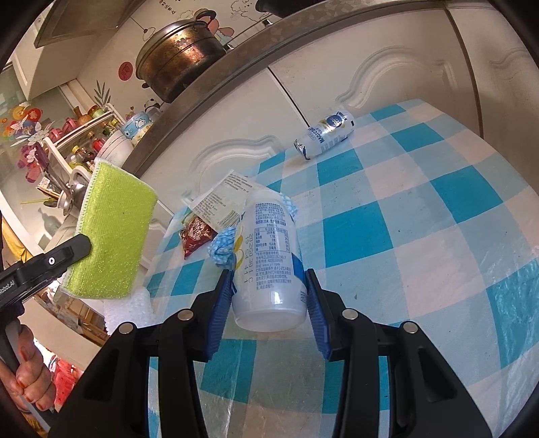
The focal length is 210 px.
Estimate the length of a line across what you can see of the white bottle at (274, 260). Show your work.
Real size ≈ 3.5 cm
Edge pixels: (236, 260), (300, 260)
Size in pixels = 300 - 236 = 64 px
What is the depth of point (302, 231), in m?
0.204
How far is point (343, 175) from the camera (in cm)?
22.5
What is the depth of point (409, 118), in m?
0.223
